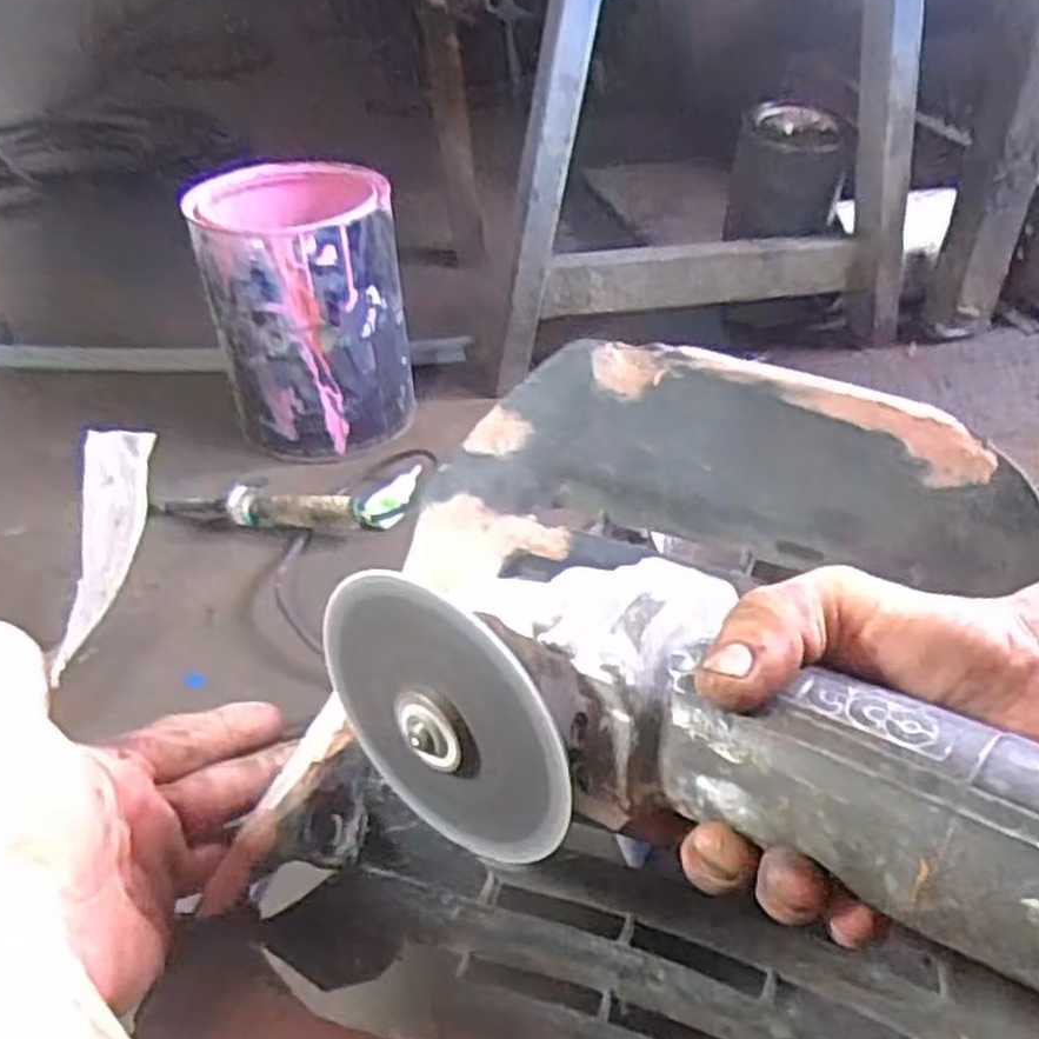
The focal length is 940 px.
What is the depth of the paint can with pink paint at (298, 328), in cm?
80.0
